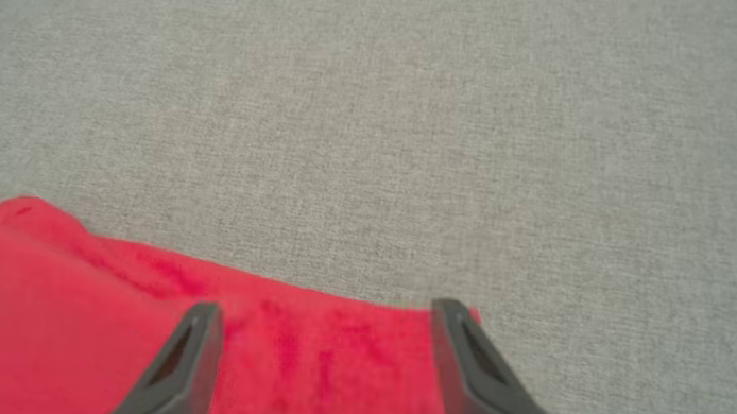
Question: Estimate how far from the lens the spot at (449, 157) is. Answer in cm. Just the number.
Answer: 25.1

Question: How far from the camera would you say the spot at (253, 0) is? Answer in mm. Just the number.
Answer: 313

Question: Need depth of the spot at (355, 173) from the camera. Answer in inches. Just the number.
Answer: 9.7

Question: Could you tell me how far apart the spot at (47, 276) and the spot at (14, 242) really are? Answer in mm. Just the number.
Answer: 18

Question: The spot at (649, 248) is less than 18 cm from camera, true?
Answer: no

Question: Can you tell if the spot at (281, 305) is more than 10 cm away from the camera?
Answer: yes

